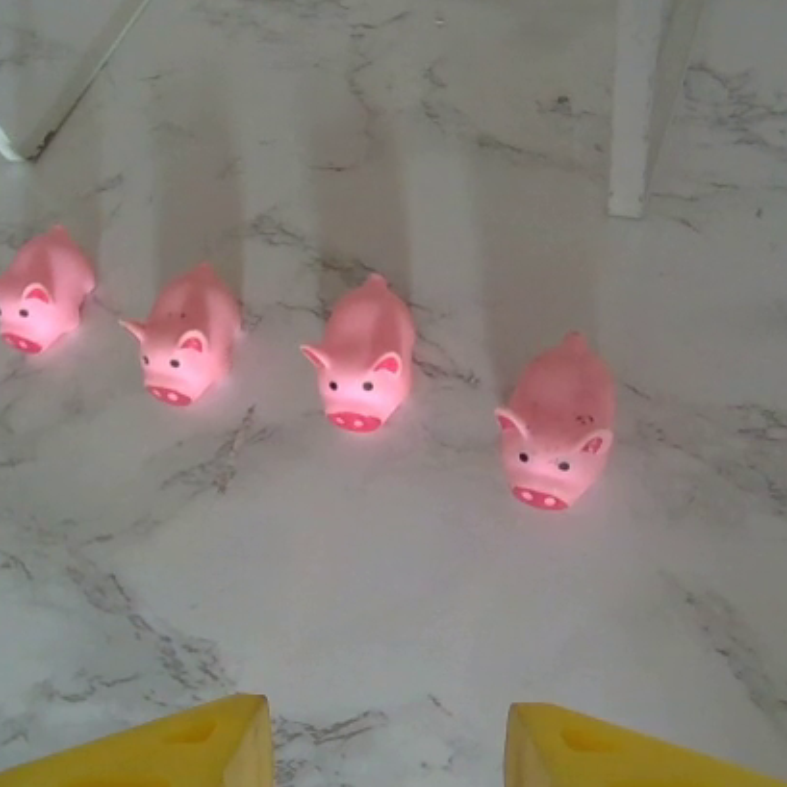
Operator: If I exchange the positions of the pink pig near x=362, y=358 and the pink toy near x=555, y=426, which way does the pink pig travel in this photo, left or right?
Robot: Right.
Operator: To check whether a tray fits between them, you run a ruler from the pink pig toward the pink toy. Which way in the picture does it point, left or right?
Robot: Right.
